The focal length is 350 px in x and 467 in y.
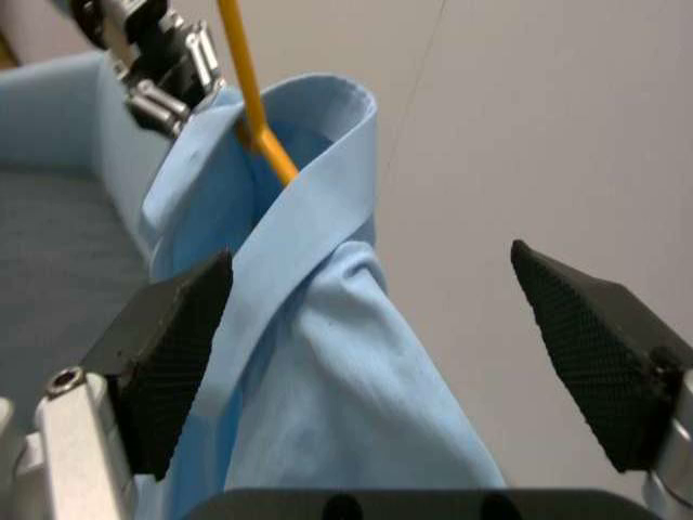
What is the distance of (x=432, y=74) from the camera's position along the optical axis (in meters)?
0.69

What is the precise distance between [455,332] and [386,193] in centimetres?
27.0

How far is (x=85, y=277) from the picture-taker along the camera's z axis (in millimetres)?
1016

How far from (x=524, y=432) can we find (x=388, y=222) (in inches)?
16.53

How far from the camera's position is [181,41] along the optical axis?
12.96 inches

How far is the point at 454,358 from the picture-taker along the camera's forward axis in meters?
0.74

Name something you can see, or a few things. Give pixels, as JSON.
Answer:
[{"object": "hanger", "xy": [244, 88]}]

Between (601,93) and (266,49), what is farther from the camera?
(266,49)

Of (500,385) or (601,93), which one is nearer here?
(601,93)

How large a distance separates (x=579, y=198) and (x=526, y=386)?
0.882ft

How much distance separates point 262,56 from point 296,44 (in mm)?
140

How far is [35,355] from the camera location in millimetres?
802

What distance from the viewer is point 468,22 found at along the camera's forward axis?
0.64 meters

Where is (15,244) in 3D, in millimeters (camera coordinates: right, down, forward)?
(-930, -32, 980)

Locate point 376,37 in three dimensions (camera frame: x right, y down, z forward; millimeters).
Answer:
(71, -362, 758)

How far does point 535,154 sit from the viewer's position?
0.60 meters

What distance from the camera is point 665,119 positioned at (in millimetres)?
488

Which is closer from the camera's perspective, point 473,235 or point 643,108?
point 643,108
